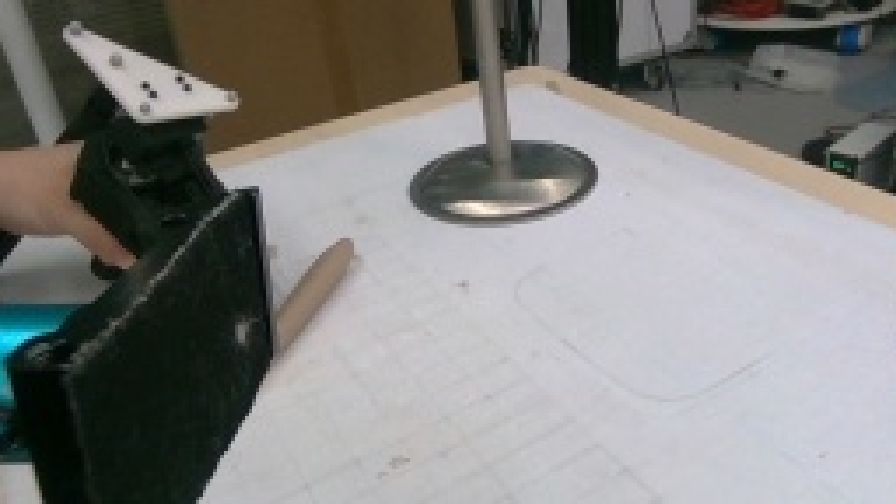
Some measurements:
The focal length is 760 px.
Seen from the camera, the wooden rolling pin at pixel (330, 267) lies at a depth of 48.0 cm.
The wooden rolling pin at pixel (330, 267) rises 1.5 cm from the table.
